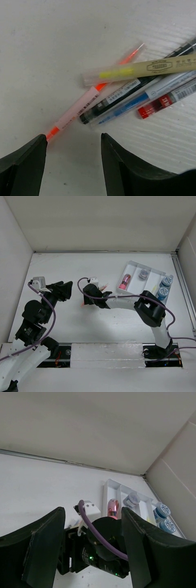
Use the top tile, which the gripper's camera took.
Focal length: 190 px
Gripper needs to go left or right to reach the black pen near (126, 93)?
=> right
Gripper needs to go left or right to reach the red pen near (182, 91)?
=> right
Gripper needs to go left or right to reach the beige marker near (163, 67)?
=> right
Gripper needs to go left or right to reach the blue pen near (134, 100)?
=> right
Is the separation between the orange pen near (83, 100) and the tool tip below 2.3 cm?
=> no
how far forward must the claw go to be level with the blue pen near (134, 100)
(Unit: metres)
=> 0.023 m
